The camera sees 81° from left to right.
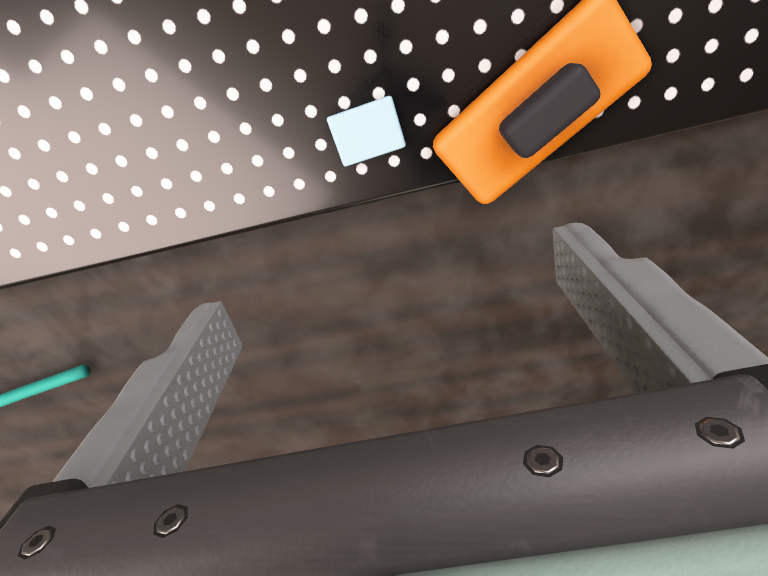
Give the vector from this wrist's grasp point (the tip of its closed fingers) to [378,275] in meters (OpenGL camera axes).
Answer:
(-0.005, 0.011, -0.215)

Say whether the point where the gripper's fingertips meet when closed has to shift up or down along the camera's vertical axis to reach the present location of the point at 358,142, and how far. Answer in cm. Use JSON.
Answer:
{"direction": "up", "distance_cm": 9.8}

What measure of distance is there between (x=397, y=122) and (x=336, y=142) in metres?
0.043

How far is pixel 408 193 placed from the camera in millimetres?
325

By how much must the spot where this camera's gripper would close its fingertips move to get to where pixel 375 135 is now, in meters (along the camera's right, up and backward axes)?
(-0.007, 0.102, -0.147)

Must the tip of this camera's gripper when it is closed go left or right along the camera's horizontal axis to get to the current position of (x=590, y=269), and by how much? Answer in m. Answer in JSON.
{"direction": "right", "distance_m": 0.052}

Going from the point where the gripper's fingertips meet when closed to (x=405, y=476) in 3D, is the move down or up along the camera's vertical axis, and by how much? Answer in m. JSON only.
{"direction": "down", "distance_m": 0.024}

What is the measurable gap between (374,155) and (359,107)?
0.032 m

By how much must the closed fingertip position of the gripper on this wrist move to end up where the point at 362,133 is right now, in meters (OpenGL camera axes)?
(-0.015, 0.103, -0.146)

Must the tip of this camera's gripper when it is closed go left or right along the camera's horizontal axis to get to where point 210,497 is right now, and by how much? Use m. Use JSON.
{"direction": "left", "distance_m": 0.025}

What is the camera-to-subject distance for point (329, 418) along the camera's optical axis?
1.458ft

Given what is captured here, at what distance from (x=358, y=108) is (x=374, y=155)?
0.031m

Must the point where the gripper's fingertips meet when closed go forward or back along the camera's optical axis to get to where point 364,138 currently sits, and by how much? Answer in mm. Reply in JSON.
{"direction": "forward", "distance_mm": 148}

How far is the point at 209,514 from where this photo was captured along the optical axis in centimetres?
6.1

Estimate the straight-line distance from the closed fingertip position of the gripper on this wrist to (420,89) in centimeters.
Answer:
18.9

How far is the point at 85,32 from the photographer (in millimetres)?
274

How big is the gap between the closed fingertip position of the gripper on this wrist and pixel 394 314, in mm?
234

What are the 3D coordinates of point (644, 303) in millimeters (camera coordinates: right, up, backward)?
(56, -3, -98)

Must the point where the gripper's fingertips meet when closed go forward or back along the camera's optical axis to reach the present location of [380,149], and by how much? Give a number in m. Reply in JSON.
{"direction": "forward", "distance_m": 0.151}

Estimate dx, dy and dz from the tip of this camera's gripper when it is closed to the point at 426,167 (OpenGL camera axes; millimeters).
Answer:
(29, 85, -161)
